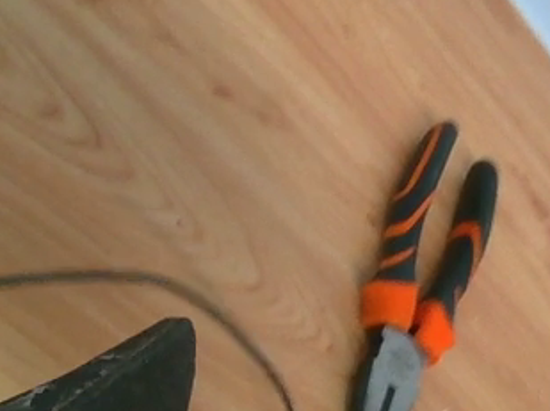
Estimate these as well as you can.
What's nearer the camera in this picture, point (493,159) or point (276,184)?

It looks like point (276,184) is nearer.

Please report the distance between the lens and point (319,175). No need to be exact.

The depth is 34 cm.

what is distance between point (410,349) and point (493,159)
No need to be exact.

approx 17 cm

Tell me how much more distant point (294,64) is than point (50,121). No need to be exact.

It's 8 cm deeper.

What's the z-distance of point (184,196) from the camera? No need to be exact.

It's roughly 30 cm from the lens.

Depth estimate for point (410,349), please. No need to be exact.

Close to 31 cm.

